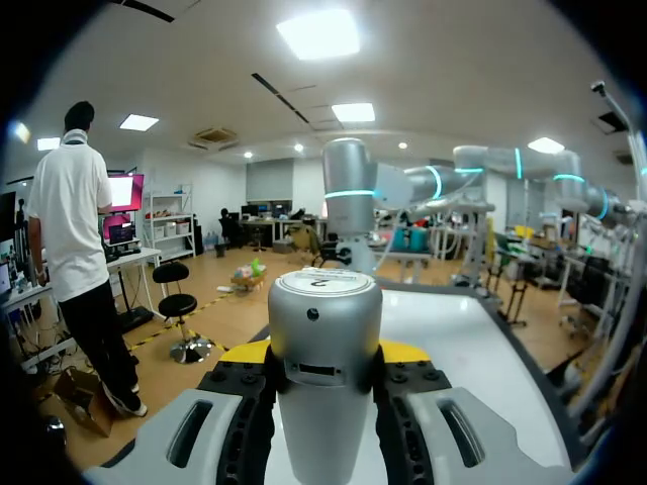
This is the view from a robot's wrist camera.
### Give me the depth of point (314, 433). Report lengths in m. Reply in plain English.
Relative to the camera, point (314, 433) sits at a depth of 0.074 metres.

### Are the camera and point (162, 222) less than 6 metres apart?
yes

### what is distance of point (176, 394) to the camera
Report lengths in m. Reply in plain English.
Looking through the camera, point (176, 394) is about 0.849 metres away.

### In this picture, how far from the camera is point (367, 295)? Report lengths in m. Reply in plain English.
The image puts point (367, 295) at a depth of 0.079 metres.

